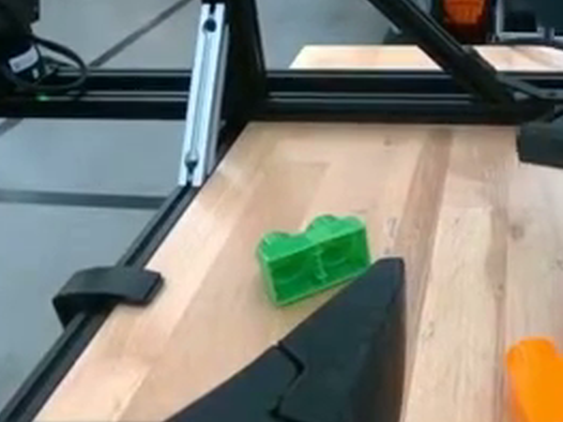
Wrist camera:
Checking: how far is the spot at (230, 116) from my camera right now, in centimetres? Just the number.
62
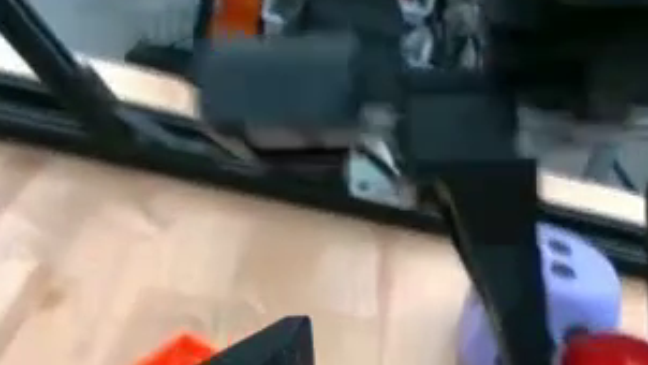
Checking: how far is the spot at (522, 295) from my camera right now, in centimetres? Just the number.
15
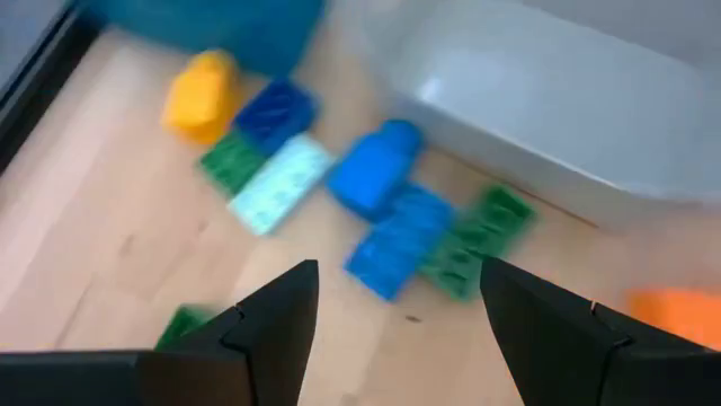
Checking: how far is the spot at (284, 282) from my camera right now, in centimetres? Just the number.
9
